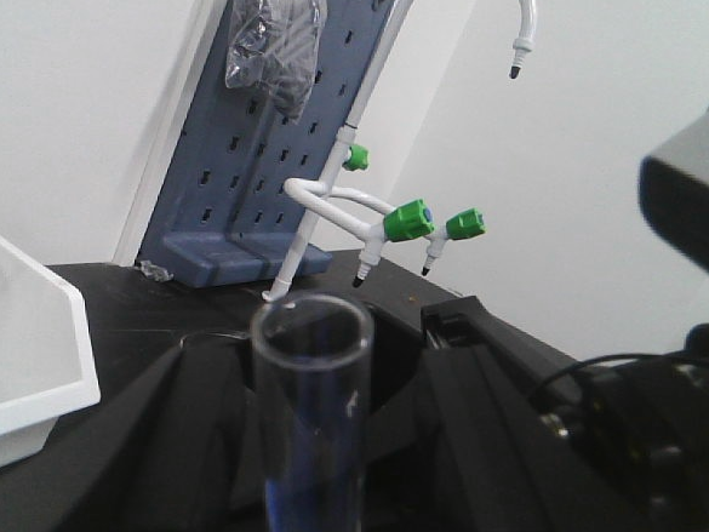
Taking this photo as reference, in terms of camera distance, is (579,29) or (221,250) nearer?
(221,250)

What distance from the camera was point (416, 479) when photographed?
6.83 inches

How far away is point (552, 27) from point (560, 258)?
51.8cm

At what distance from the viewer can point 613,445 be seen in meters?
0.120

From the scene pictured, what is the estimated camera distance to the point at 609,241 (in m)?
1.335

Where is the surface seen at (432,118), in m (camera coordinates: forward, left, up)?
(1.466, -0.191, 0.367)

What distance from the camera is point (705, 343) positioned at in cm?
14.4

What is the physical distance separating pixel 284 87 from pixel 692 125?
697 millimetres

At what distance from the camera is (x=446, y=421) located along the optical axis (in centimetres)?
9.5

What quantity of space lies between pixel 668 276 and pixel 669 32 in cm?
50.7

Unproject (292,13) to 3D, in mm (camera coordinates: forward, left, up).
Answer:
(730, 78, 317)

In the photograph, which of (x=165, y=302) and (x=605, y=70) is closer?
(x=165, y=302)

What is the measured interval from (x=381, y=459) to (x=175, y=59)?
0.668 m

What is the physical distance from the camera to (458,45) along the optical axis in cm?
142.3

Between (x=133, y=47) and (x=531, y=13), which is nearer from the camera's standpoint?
(x=133, y=47)

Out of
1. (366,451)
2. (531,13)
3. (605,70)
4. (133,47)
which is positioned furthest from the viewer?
(605,70)

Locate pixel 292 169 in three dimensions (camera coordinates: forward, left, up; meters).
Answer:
(0.995, 0.105, 0.164)

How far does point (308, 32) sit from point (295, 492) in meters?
0.748

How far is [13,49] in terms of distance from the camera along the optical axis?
530 mm

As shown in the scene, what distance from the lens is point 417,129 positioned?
58.43 inches

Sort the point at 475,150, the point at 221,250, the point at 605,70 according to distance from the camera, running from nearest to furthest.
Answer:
the point at 221,250 < the point at 605,70 < the point at 475,150

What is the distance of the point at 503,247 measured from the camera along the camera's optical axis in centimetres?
142.5

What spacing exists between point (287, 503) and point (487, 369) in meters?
0.042
